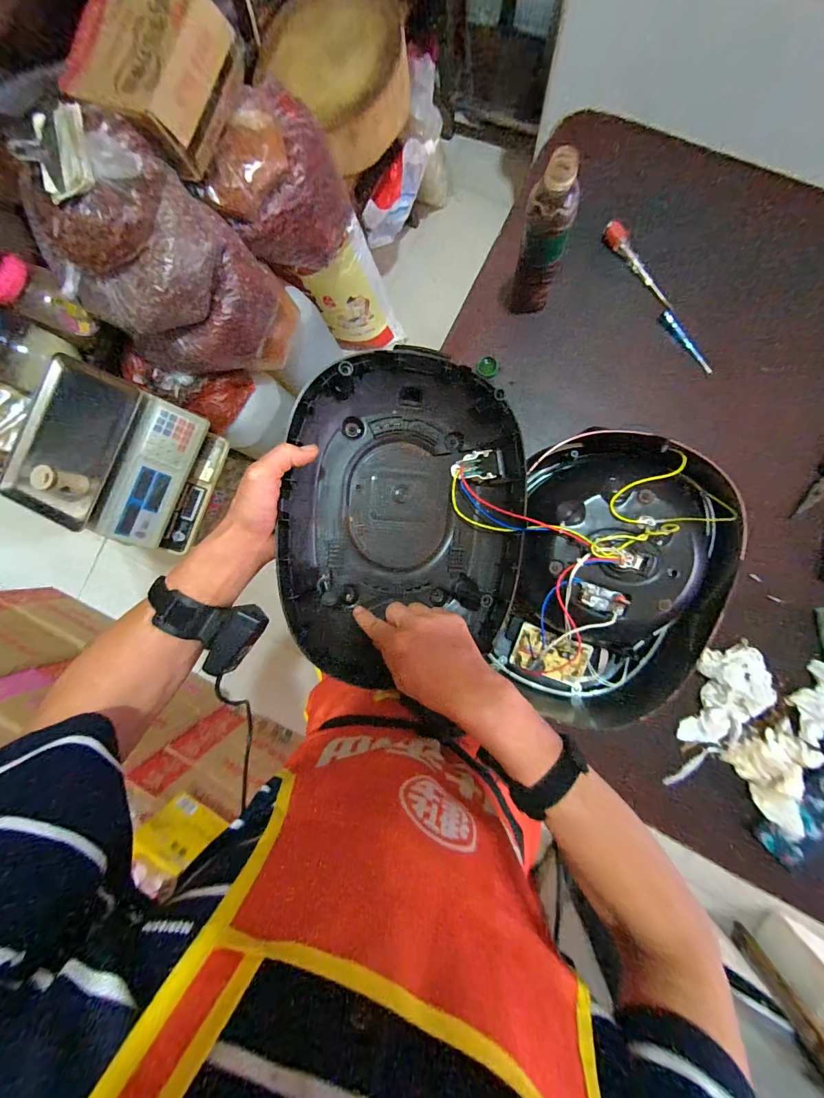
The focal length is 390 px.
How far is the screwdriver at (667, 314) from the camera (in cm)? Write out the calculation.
Edge pixels: (606, 224), (708, 376)
Actual size across the line of sight ≈ 27.6 cm
Size in the image = √((708 − 606)² + (376 − 224)²) = 183 px
Depth = focal length × actual size / size in the image = 390 × 27.6 / 183 = 58.8 cm
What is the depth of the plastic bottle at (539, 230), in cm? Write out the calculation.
Edge pixels: (565, 145), (531, 314)
Actual size across the line of sight ≈ 22.8 cm
Size in the image = √((565 − 531)² + (314 − 145)²) = 172 px
Depth = focal length × actual size / size in the image = 390 × 22.8 / 172 = 51.7 cm
